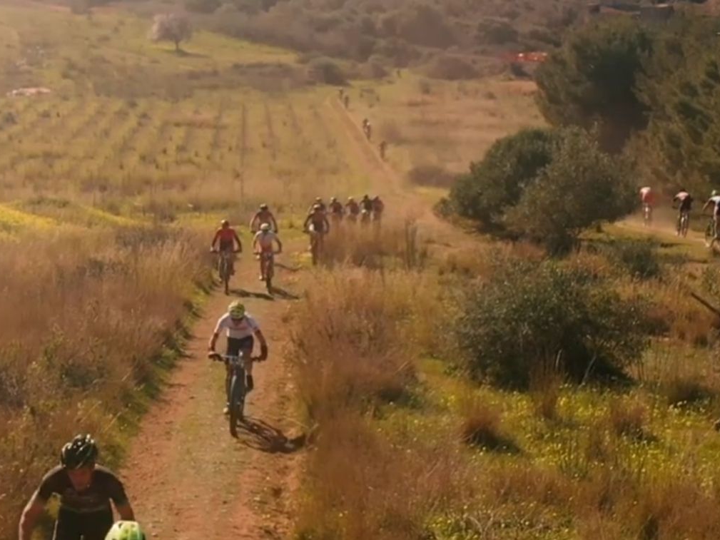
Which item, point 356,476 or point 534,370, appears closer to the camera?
point 356,476

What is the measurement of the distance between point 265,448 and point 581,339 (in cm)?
552

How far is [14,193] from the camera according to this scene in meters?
40.7

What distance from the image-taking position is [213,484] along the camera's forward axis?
11525mm

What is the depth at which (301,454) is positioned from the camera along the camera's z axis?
1252 centimetres

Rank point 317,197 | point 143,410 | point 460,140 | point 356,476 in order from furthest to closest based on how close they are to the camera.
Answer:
point 460,140
point 317,197
point 143,410
point 356,476

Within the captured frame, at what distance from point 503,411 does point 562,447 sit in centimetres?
194

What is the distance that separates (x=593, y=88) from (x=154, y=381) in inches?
1850

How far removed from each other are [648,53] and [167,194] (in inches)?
1123

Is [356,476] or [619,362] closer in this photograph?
[356,476]

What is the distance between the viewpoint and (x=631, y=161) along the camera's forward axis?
1461 inches

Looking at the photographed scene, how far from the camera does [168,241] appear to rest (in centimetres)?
2587

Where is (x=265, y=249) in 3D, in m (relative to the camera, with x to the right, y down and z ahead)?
(-2.03, -0.45, 23.30)

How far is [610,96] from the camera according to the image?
5849 centimetres

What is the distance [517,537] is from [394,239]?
19.2 meters

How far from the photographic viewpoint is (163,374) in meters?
15.7

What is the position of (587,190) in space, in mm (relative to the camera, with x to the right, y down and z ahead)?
(6008, -2093, 28888)

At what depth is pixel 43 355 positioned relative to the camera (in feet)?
44.6

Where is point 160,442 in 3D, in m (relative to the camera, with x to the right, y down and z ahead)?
(-2.36, 2.05, 12.74)

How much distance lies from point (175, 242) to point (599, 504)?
17.2 metres

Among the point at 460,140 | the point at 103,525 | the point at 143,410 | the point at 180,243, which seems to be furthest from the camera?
the point at 460,140

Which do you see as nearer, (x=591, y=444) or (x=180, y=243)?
(x=591, y=444)

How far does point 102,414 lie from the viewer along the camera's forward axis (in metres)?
12.6
